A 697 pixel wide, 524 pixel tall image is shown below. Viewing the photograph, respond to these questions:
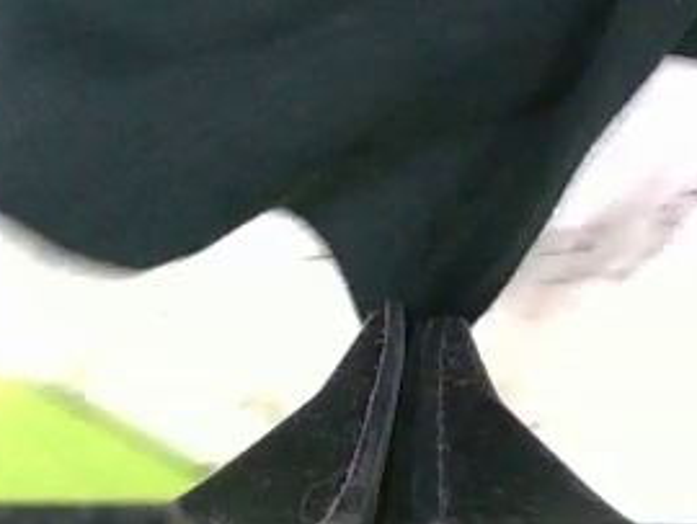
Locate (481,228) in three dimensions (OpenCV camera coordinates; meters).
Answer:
(0.022, -0.006, 0.166)

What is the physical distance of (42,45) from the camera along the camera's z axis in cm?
18.0

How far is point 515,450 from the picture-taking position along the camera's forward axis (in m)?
0.093

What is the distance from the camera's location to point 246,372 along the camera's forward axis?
0.198 m

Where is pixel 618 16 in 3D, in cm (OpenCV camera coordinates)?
(4.1, -3.7, 14.8)

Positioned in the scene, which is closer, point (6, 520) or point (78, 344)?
point (6, 520)

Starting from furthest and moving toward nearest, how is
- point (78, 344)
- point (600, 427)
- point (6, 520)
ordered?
point (78, 344), point (600, 427), point (6, 520)

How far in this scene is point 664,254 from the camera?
16.0 cm

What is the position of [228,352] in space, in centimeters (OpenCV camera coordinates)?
(-2.2, 1.7, 19.7)

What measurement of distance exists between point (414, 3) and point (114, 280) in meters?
0.082

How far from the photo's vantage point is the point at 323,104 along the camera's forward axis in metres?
0.165

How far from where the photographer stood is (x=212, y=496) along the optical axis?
0.277ft

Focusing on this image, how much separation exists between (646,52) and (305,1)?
0.055 meters

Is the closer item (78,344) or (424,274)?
(424,274)

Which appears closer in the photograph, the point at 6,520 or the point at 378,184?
the point at 6,520

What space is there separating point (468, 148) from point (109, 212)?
0.067 m

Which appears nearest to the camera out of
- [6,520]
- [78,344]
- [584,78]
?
[6,520]

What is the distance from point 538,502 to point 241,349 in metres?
0.121

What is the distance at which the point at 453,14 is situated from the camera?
0.154 m

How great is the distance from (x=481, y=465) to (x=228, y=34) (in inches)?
4.04

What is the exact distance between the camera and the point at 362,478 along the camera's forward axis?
8.7cm

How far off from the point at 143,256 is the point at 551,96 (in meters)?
0.082

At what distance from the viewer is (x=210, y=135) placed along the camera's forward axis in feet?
0.572
